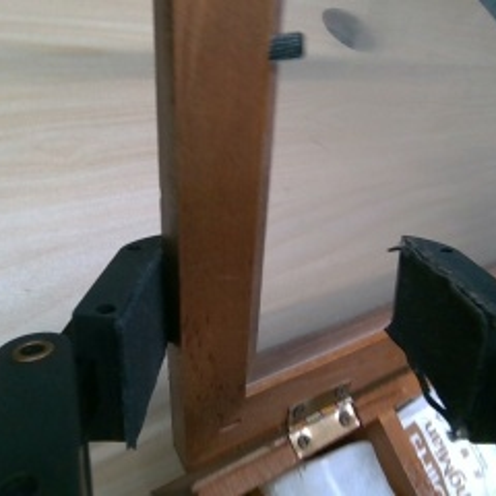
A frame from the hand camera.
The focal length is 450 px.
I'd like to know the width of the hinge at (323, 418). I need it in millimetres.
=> Somewhere near 13 mm.
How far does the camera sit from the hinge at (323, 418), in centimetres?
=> That's 13.2 cm.
